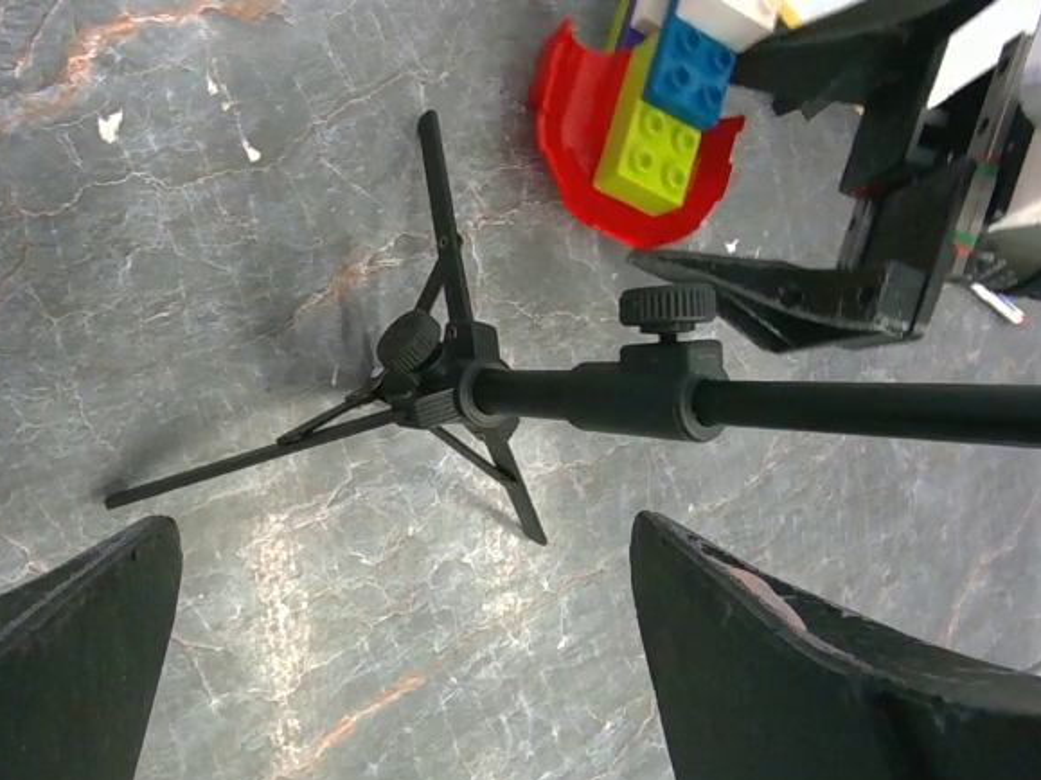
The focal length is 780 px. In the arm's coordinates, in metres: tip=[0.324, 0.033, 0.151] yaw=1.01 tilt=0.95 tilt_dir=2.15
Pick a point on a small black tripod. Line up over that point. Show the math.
Small black tripod: at (666, 396)
Where the gripper would land: (220, 475)
Error right in the picture ≈ 0.065 m
Error up in the picture ≈ 0.026 m
Picture right, in the arm's axes = (cos(yaw), sin(yaw)) = (cos(1.01), sin(1.01)) = (0.532, 0.847)
Picture up, in the arm's axes = (-sin(yaw), cos(yaw)) = (-0.847, 0.532)
Move = error right × picture right + error up × picture up = 0.065 × (0.532, 0.847) + 0.026 × (-0.847, 0.532) = (0.013, 0.069) m
New position = tip + move = (0.324, 0.033) + (0.013, 0.069) = (0.337, 0.102) m
Distance to move = √(0.013² + 0.069²) = 0.070 m
Lined up already (within 0.02 m)? 0.070 ≥ 0.02, so no
